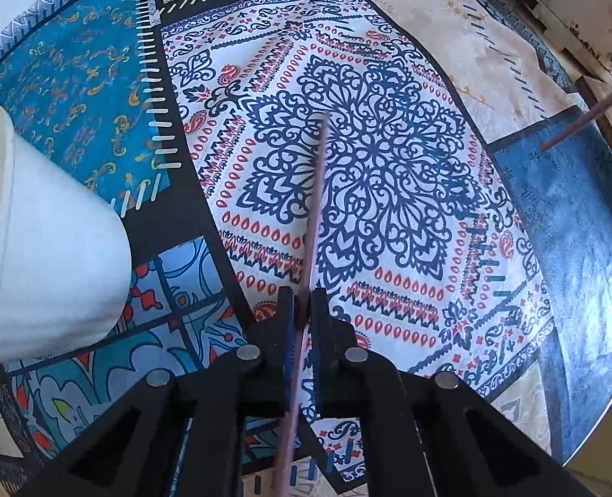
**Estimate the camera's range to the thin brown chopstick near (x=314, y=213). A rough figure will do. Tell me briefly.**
Looking through the camera, the thin brown chopstick near (x=314, y=213) is about 5 in away.

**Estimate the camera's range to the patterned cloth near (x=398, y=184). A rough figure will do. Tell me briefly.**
Looking through the camera, the patterned cloth near (x=398, y=184) is about 6 in away.

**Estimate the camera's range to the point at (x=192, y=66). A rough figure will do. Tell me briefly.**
Looking through the camera, the point at (x=192, y=66) is about 6 in away.

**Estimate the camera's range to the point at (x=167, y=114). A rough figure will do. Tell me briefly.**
Looking through the camera, the point at (x=167, y=114) is about 6 in away.

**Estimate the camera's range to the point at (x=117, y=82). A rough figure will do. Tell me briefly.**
Looking through the camera, the point at (x=117, y=82) is about 6 in away.

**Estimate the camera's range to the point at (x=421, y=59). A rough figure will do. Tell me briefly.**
Looking through the camera, the point at (x=421, y=59) is about 6 in away.

